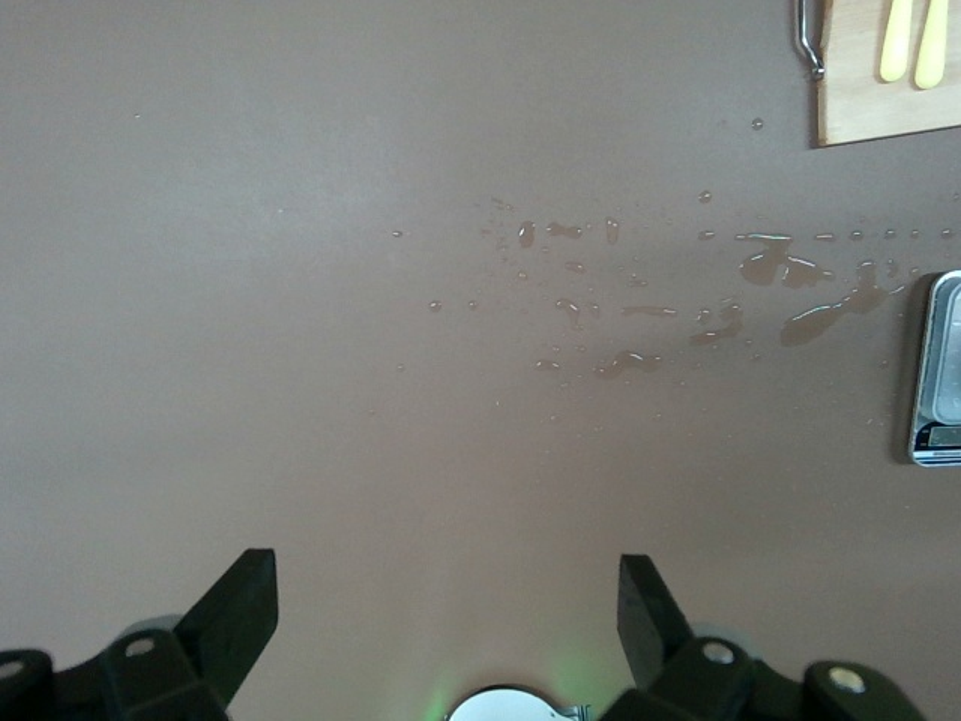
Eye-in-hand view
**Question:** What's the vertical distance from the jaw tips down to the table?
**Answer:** 17.4 inches

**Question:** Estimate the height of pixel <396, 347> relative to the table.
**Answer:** 0.0 inches

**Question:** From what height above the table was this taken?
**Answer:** 23.1 inches

